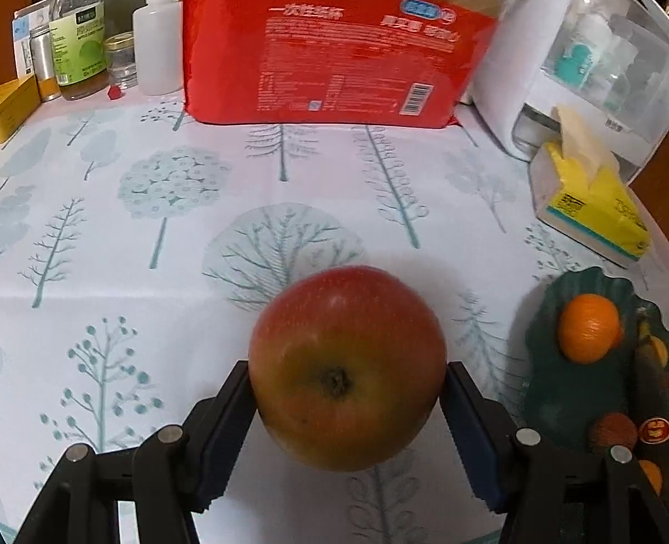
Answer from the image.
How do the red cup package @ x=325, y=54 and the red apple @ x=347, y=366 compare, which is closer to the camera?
The red apple.

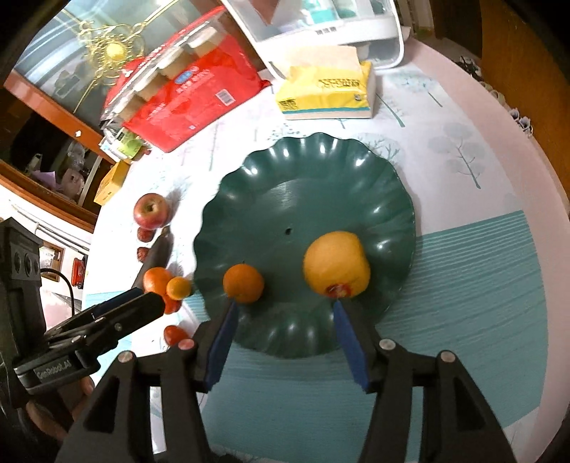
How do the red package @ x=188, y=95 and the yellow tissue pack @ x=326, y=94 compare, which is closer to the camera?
The yellow tissue pack.

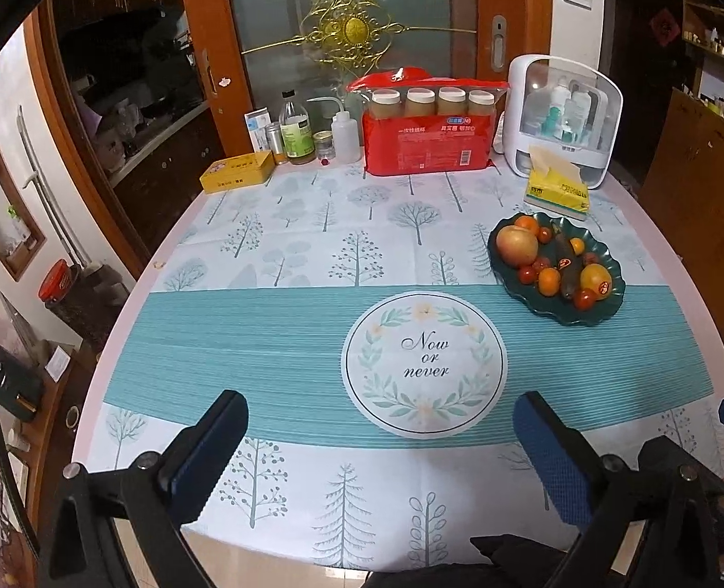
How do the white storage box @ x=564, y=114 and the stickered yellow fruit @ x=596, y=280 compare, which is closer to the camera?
The stickered yellow fruit.

